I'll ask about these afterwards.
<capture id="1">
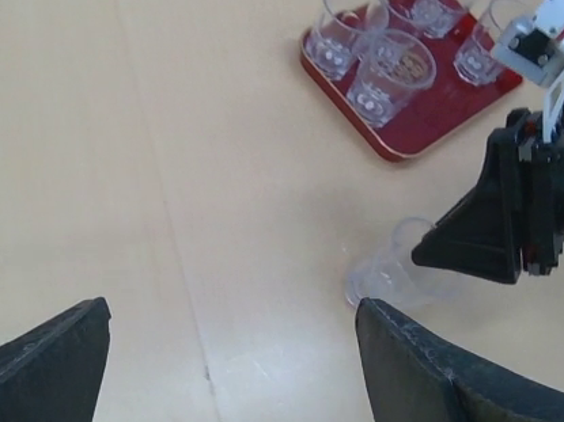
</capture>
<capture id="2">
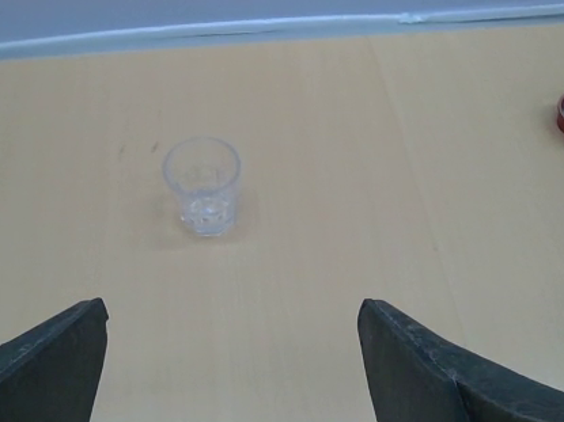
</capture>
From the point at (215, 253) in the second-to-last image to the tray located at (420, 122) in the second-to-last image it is 0.265 m.
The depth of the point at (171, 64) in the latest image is 0.612 m.
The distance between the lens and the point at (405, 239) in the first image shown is 0.480 m.
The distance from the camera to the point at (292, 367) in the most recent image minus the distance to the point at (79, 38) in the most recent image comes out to -0.231 m.
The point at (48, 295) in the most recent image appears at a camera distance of 0.435 m.
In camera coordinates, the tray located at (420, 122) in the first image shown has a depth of 0.551 m.
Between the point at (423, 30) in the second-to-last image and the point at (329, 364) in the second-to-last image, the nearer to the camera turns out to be the point at (329, 364) in the second-to-last image.
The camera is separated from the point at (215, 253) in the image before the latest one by 0.412 m.
